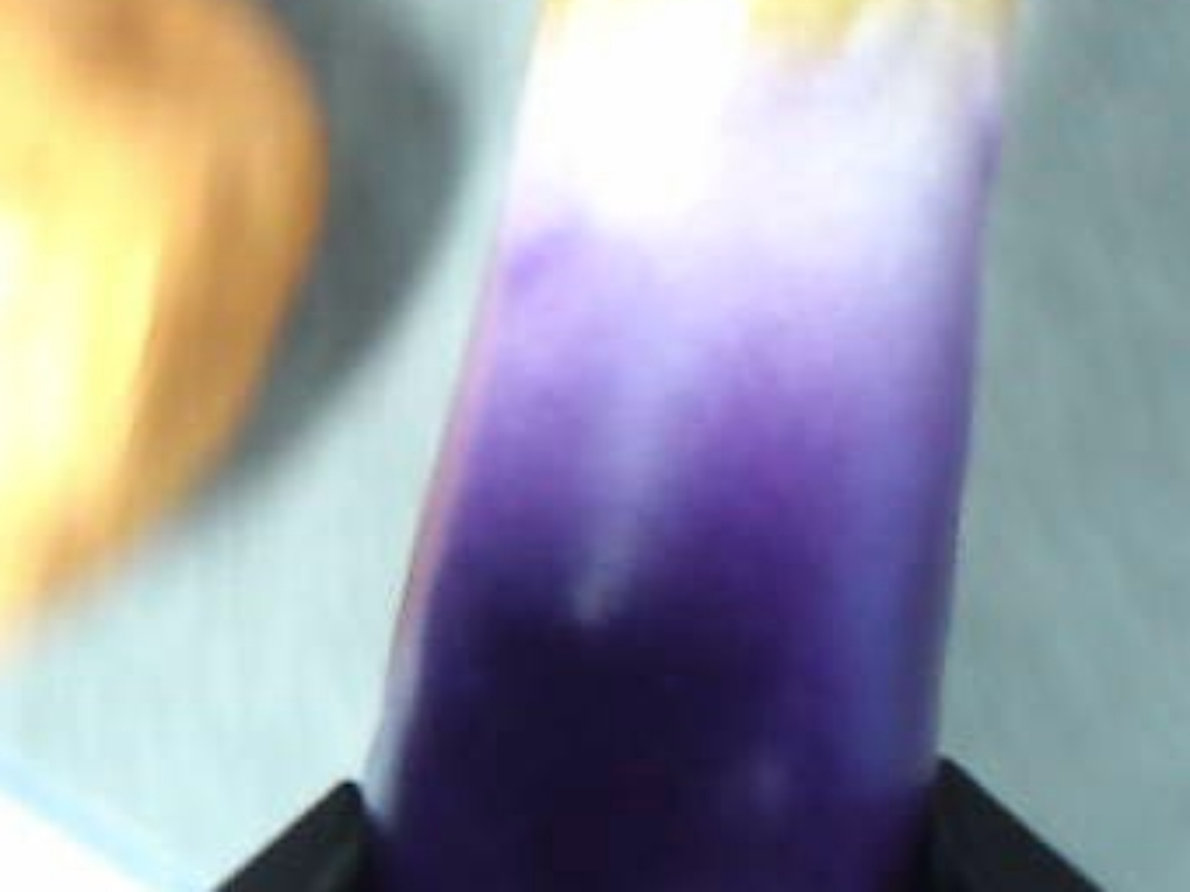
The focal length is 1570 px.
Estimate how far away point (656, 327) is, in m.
0.10
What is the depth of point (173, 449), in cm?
18.9
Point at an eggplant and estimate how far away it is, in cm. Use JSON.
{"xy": [652, 767], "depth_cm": 9.1}
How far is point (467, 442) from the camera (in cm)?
10.1
